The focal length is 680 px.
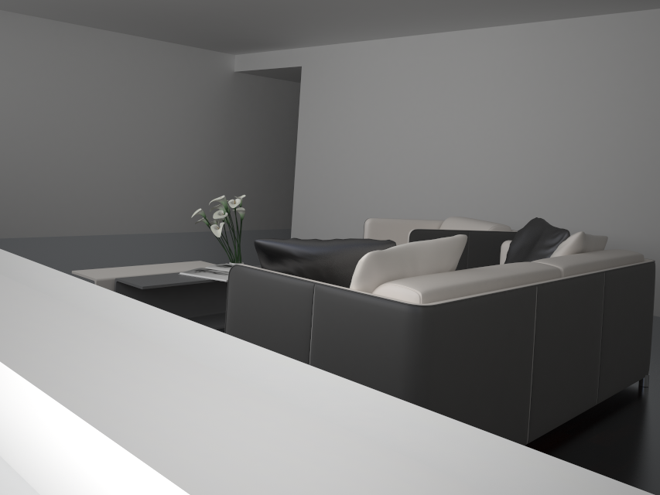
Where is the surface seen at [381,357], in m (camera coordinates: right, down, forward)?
(0.16, 0.34, 2.20)

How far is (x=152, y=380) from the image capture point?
454mm

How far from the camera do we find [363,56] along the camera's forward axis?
7.70m

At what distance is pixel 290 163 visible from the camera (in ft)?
34.1

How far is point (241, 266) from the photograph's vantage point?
2647 mm

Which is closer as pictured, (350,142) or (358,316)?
(358,316)

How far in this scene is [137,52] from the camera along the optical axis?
828 cm

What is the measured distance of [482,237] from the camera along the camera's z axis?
15.9ft

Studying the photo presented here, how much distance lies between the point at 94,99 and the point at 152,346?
814 cm

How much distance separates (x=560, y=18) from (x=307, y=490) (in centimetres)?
644

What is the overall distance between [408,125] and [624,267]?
4208 millimetres

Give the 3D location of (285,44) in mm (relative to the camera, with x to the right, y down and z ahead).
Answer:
(-547, -2516, 8223)

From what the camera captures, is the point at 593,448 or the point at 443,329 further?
the point at 593,448

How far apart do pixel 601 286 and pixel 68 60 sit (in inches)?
262

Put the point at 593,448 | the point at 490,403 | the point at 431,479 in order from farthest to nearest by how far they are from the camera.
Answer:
1. the point at 593,448
2. the point at 490,403
3. the point at 431,479

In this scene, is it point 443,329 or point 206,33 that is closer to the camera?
point 443,329

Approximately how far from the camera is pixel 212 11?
21.5 feet

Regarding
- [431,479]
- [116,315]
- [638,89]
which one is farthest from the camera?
[638,89]

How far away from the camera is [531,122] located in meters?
6.30

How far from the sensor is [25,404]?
0.44m

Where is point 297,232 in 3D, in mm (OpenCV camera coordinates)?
(-409, -194, 8597)

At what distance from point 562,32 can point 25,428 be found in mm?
6380

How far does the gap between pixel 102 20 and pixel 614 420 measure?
6.51 meters
